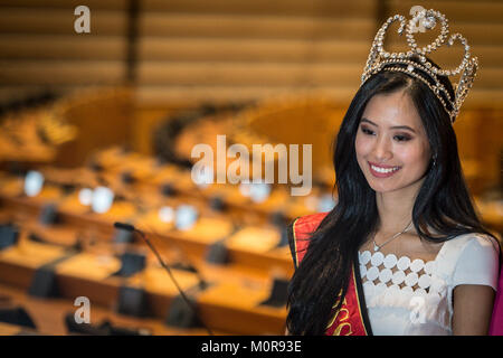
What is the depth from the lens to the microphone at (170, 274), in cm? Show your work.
Edges: (114, 222), (212, 333)
True span across the view ~ 27.1 cm
Span in pixels = sqrt((212 - 114)**2 + (333 - 222)**2) = 148 px
Focal length ~ 2130 px
Depth = focal length * true span / span in pixels = 2130 * 27.1 / 148 = 390.0 cm
